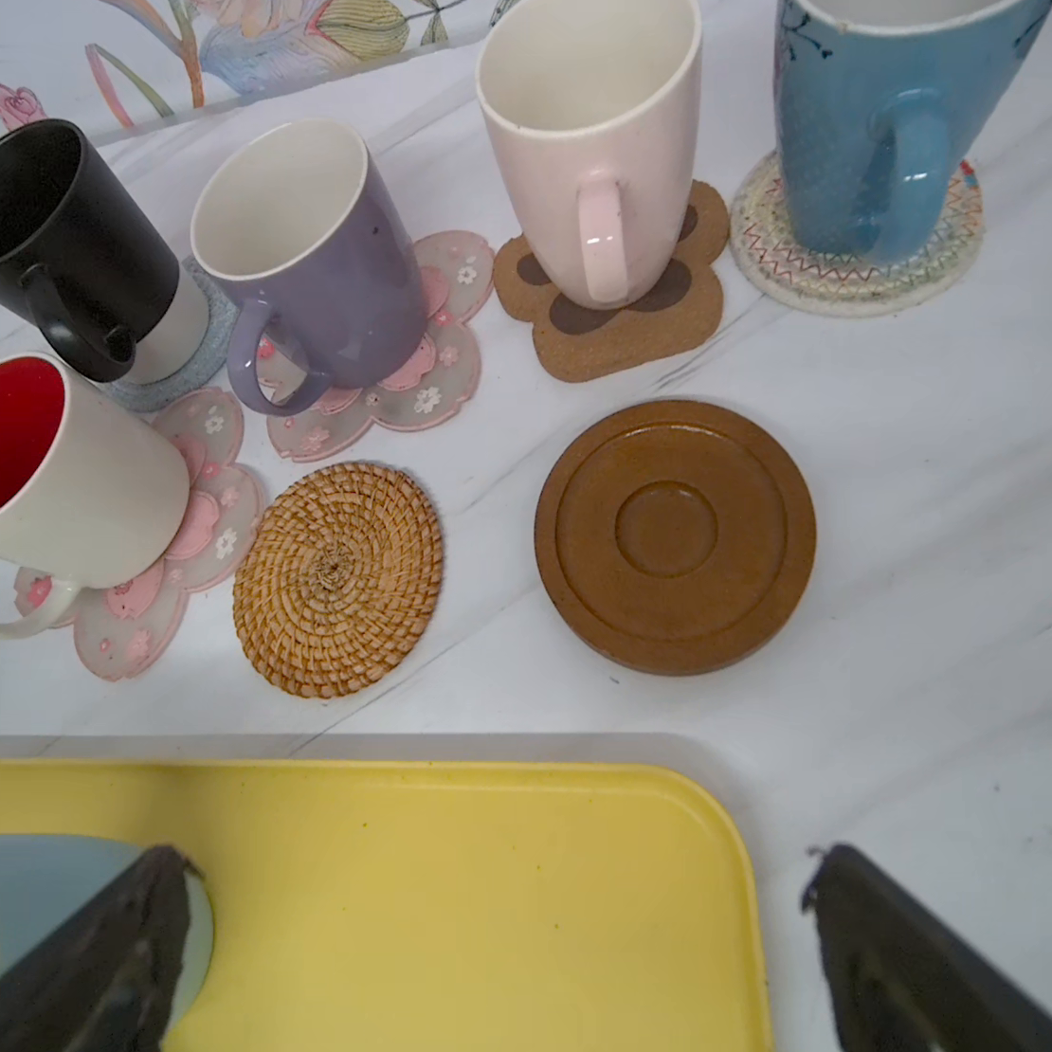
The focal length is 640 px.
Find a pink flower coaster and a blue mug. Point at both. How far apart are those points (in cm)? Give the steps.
Pink flower coaster: pixel (418, 398), depth ~ 32.5 cm
Blue mug: pixel (898, 59), depth ~ 19.5 cm
Gap in the image plane ~ 17.9 cm
Depth gap = 32.5 - 19.5 = 13.0 cm
Distance = sqrt(gap in the image plane**2 + depth gap**2) = sqrt(17.9**2 + 13.0**2) = 22.1 cm
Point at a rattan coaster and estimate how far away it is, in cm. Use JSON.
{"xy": [336, 588], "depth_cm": 29.6}
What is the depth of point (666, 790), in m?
0.23
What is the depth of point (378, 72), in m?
0.44
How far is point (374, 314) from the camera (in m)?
0.30
